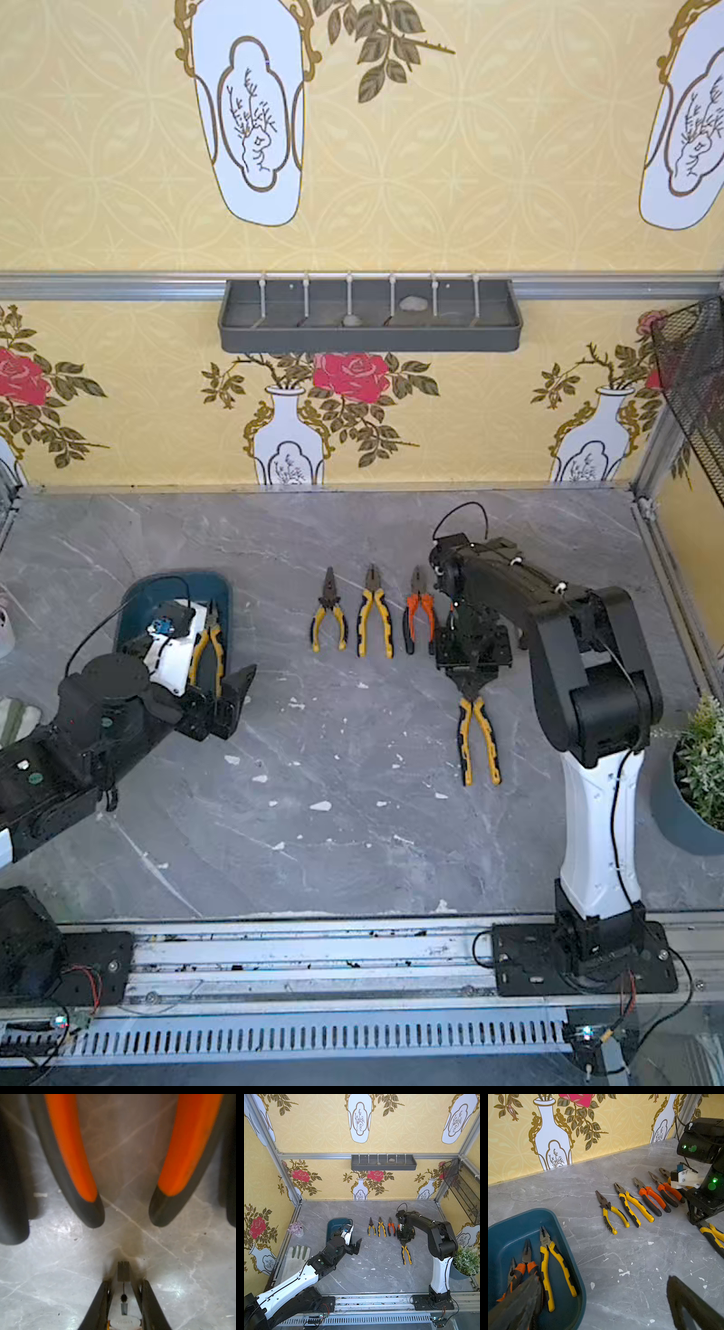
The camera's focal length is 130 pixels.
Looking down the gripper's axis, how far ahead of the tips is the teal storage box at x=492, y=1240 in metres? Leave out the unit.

0.164

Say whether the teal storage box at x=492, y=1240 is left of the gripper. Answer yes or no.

Yes.

